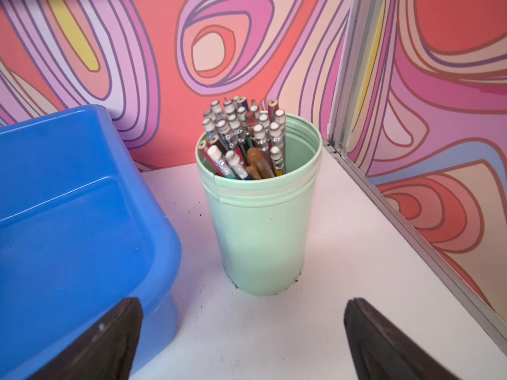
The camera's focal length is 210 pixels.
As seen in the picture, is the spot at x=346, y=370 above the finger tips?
No
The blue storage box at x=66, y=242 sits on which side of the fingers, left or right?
Left
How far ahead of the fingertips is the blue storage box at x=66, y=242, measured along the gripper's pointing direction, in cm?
Around 18.7cm
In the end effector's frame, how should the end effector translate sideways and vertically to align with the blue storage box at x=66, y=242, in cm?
27.2cm left and 11.9cm down
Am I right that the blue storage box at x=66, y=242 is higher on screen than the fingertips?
Yes
